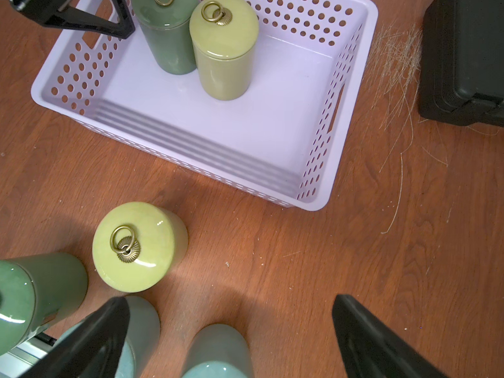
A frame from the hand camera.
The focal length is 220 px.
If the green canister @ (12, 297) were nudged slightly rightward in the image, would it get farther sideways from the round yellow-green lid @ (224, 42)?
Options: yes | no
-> no
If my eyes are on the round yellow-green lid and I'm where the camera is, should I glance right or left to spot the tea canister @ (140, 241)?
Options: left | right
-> left
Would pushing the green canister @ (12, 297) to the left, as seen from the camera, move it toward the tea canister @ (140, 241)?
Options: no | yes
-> no
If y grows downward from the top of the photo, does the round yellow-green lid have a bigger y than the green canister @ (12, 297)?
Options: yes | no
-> no
